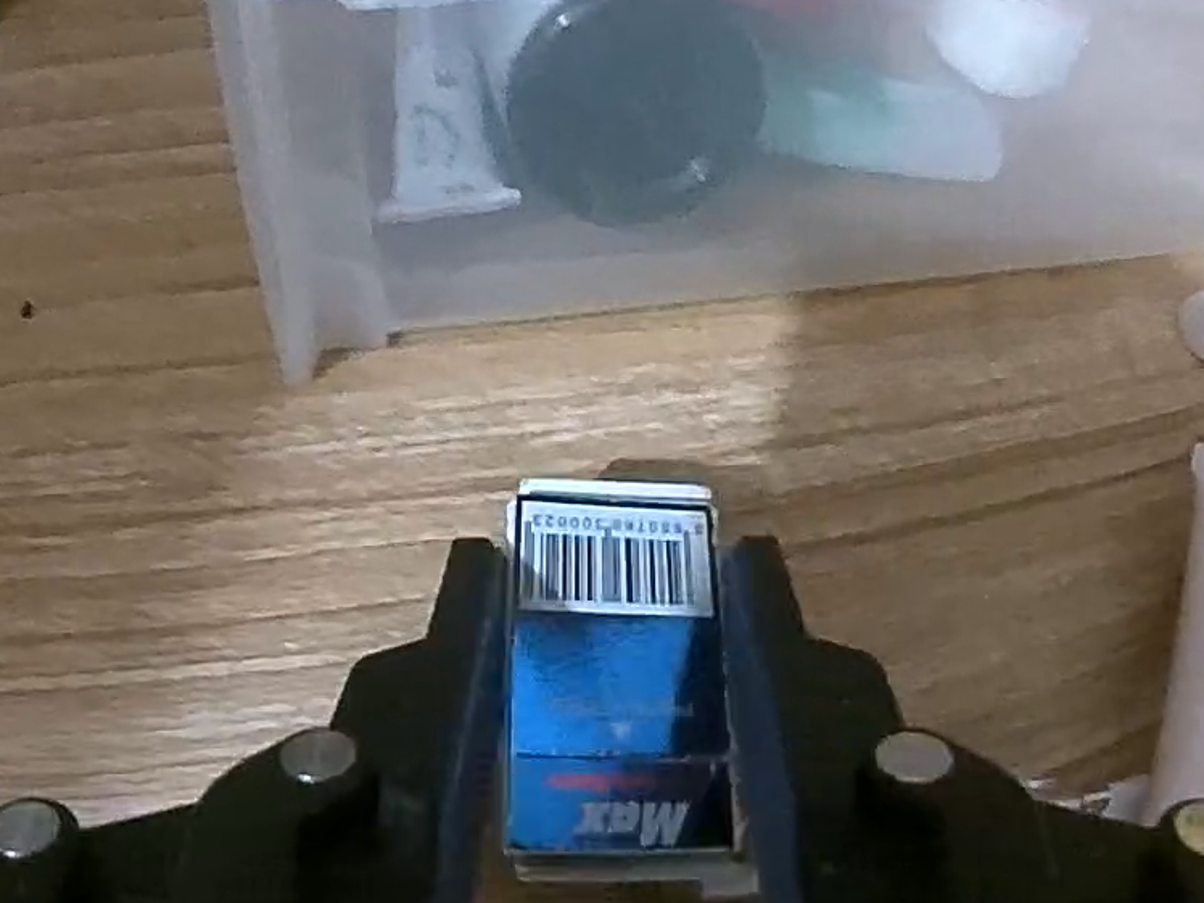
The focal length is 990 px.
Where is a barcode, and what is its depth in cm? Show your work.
Pixel: (615, 569)
Endpoints: (614, 614), (617, 511)
Size in the image = sqrt((617 - 614)**2 + (614 - 511)**2) = 103 px
Physical size ~ 1.4 cm
Distance = focal length * physical size / size in the image = 990 * 1.4 / 103 = 13.5 cm
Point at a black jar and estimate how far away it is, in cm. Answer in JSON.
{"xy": [633, 111], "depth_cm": 13.0}
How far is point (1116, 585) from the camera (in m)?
0.155
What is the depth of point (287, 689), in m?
0.127
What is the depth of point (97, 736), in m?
0.117
